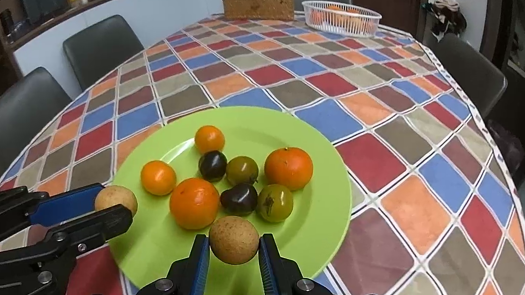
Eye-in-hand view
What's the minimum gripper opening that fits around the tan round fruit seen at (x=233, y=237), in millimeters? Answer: I'd estimate 26 millimeters.
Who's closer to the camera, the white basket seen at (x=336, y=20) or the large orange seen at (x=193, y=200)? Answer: The large orange sits closer.
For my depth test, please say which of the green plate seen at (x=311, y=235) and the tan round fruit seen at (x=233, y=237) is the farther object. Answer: The green plate sits farther back.
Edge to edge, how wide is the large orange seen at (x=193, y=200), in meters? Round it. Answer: It measures about 0.04 meters.
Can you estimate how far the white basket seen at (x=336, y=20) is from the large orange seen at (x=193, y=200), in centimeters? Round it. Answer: Around 68 centimeters.
